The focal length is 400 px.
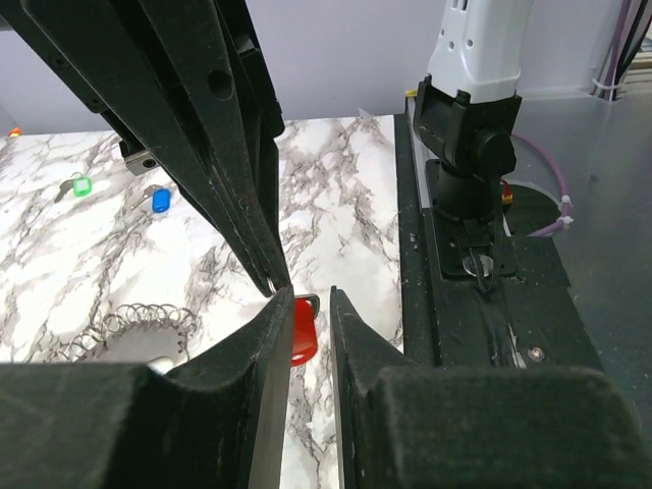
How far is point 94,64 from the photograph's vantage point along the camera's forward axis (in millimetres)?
121

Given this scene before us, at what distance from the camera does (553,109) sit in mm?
589

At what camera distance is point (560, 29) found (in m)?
0.565

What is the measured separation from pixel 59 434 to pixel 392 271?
1.246 ft

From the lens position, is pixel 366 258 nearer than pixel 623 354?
No

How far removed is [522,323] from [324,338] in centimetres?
17.1

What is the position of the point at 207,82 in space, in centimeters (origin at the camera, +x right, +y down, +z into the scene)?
(-4.1, -5.6, 13.2)

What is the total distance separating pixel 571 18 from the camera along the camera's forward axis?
21.86 inches

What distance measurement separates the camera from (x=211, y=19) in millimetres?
123

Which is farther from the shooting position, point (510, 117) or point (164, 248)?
point (164, 248)

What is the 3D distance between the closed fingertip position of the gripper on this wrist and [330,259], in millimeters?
272

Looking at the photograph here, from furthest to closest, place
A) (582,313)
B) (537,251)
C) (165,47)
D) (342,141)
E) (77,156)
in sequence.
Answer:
(77,156) → (342,141) → (537,251) → (582,313) → (165,47)

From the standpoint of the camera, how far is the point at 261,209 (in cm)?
16.5

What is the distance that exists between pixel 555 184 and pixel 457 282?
0.200 meters

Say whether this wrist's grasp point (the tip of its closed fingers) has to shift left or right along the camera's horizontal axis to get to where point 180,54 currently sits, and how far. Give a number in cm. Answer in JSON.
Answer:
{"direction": "left", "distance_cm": 4.1}

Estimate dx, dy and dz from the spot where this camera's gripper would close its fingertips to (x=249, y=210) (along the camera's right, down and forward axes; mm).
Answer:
(-23, -33, 0)

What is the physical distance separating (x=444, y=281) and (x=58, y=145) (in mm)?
682

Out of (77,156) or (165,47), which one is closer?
(165,47)

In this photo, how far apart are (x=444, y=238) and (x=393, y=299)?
91 millimetres

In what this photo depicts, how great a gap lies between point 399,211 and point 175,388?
17.36 inches

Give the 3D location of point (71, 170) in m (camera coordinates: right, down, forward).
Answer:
(-0.399, -0.122, 0.614)

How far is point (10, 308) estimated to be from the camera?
41.7 centimetres

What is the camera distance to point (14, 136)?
2.390 ft

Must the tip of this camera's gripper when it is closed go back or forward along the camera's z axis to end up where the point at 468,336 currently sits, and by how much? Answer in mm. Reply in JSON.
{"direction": "forward", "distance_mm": 192}

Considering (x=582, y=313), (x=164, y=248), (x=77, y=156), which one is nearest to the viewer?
(x=582, y=313)

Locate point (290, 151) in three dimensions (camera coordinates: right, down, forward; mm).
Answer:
(-56, -144, 585)

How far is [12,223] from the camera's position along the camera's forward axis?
526mm
